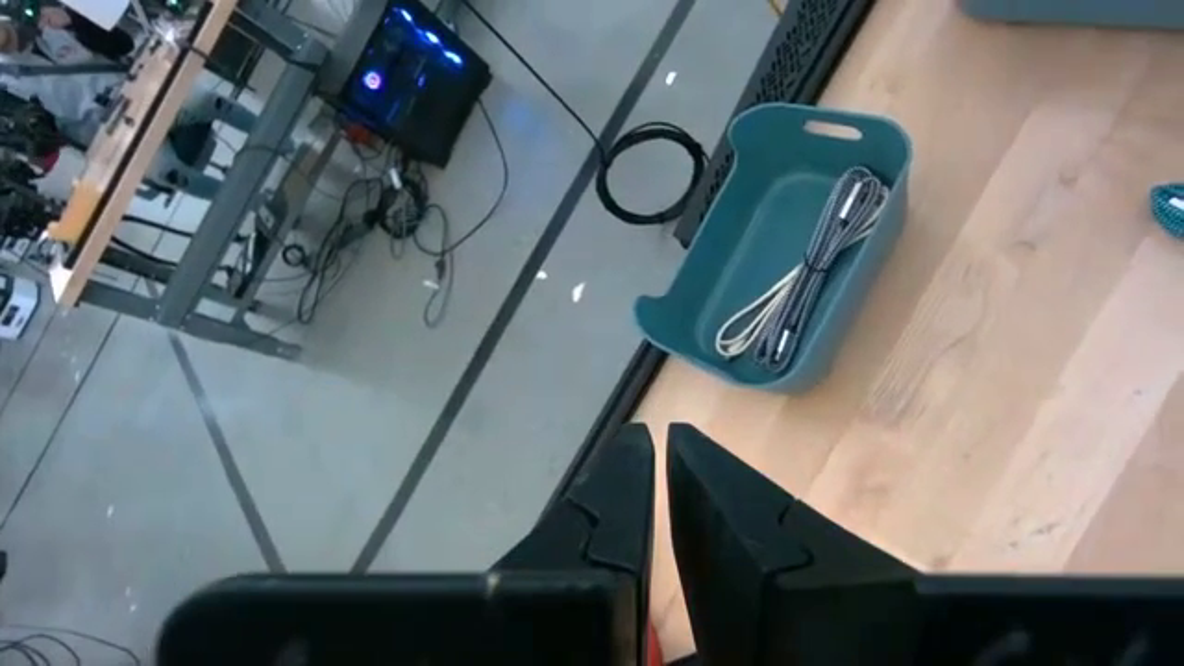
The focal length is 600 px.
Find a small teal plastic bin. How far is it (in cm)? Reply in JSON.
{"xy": [750, 243], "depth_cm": 50.9}
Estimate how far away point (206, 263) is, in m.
2.270
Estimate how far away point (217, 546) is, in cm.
251.6
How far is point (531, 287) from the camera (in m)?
1.891
